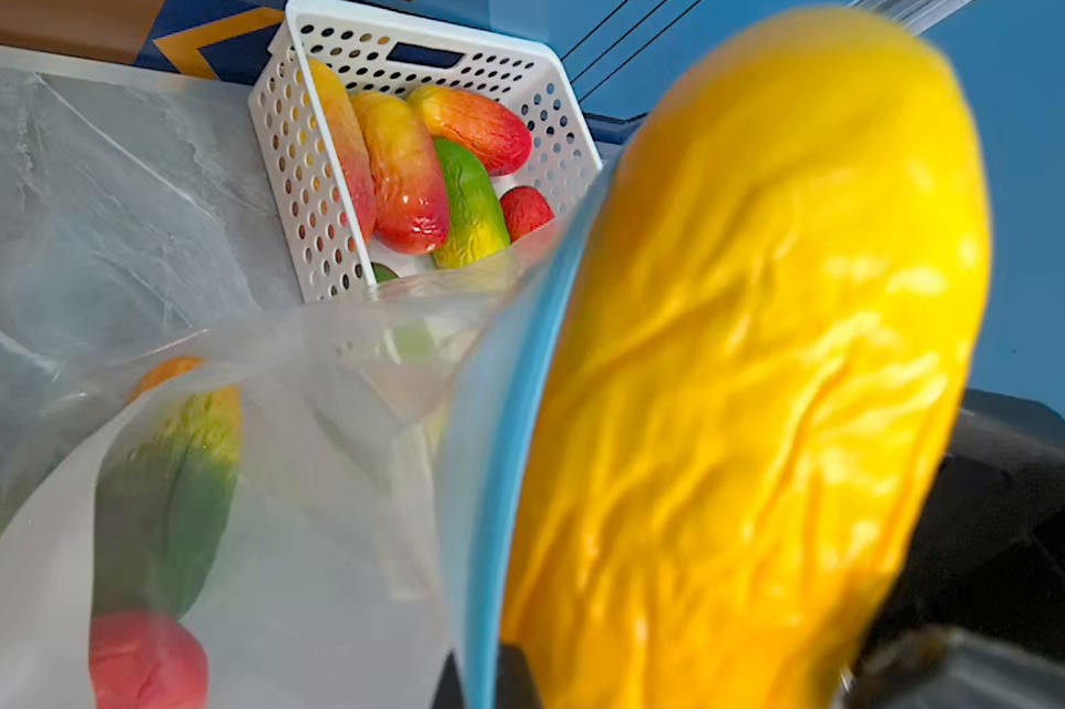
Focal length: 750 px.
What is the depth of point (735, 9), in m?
0.650
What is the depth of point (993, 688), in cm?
9.0
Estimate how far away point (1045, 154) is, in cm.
62.9
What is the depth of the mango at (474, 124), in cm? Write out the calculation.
Actual size ~ 10.3 cm
Endpoints: (418, 87), (526, 160)
Size in the image = sqrt((526 - 418)**2 + (160 - 87)**2) = 130 px
Distance = focal length * actual size / size in the image = 750 * 10.3 / 130 = 59.4 cm
